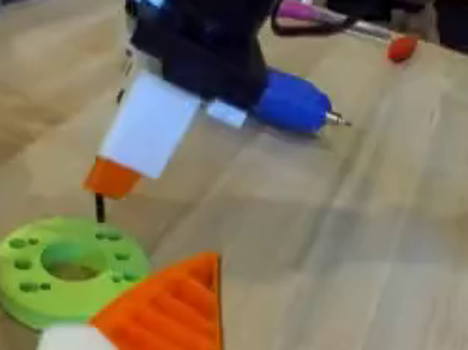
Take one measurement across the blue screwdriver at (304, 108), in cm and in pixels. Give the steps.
Real size ≈ 4.2 cm
Opposite edges: (294, 132), (314, 87)
Apparent size = √((314 - 294)² + (132 - 87)²) = 49 px
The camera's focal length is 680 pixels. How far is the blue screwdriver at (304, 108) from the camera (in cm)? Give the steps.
Distance from the camera = focal length × real size / apparent size = 680 × 4.2 / 49 = 58.3 cm
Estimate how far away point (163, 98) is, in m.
0.316
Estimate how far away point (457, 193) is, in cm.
59.1
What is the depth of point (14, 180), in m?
0.479
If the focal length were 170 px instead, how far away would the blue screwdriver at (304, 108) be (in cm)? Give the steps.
Distance from the camera = focal length × real size / apparent size = 170 × 4.2 / 49 = 14.6 cm
